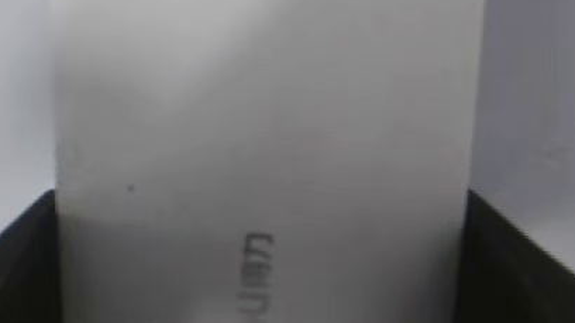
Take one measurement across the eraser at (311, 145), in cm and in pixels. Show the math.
Physical span ≈ 5.7 cm
Edges: (57, 145), (470, 145)
Apparent span = 470 − 57 = 413 px
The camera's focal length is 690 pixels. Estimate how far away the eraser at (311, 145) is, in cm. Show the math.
Depth = focal length × physical span / apparent span = 690 × 5.7 / 413 = 9.5 cm
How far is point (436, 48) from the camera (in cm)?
9.2
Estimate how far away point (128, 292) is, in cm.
10.1
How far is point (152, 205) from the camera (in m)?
0.10
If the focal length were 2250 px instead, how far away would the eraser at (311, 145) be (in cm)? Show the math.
Depth = focal length × physical span / apparent span = 2250 × 5.7 / 413 = 31.1 cm
